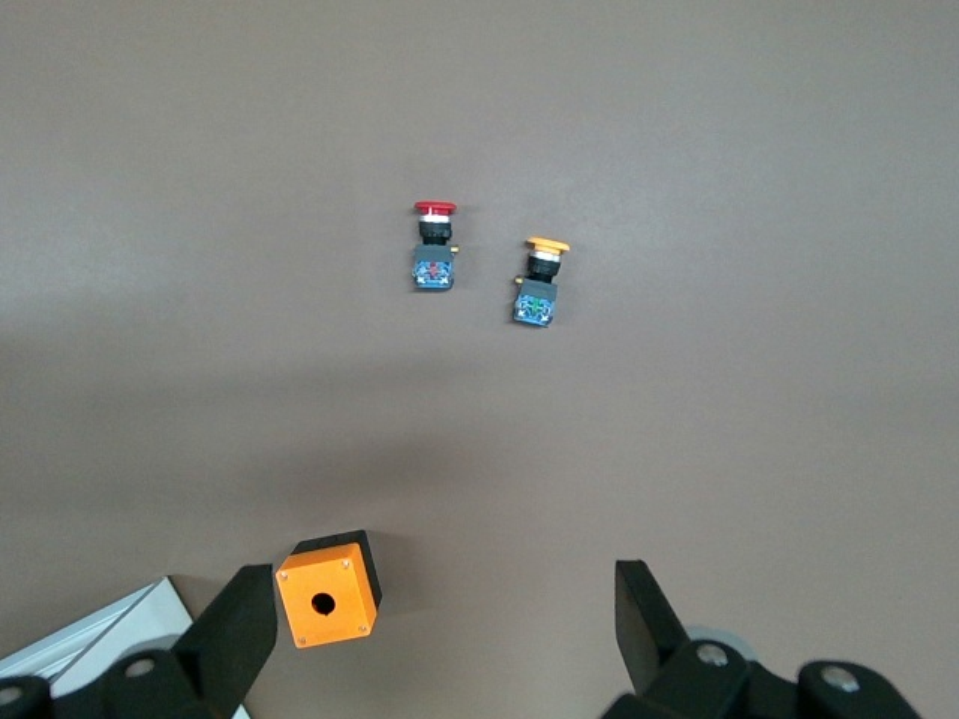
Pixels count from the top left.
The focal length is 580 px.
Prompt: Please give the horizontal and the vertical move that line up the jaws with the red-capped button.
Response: Left: 1.4 inches, then up: 6.1 inches

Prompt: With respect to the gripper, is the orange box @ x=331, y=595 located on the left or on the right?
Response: Left

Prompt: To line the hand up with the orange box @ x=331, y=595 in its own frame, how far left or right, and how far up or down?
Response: Left: 4.9 inches, then down: 7.6 inches

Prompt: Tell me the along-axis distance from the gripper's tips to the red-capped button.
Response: 14.6 inches

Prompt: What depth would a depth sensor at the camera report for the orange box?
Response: 20.7 inches

